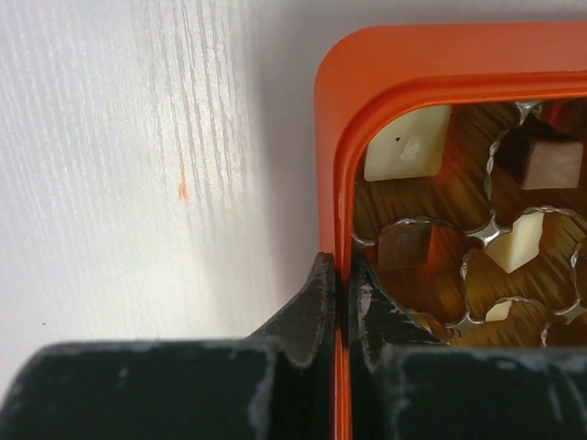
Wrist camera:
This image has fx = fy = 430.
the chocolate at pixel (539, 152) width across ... 29 mm
